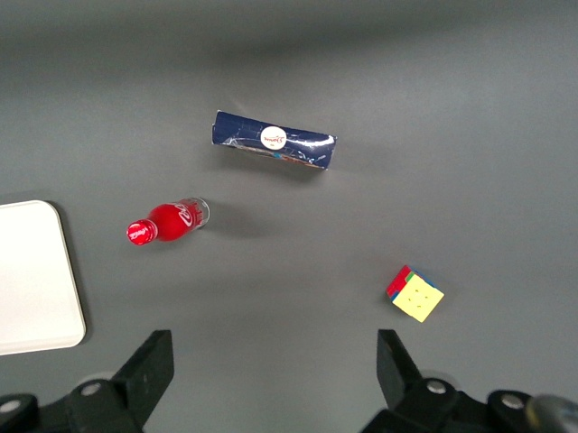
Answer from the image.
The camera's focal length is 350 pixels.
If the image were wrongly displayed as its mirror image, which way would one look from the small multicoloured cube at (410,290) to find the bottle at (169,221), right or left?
right

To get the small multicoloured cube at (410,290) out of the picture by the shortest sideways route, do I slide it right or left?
right

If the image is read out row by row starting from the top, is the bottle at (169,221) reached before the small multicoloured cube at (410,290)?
yes

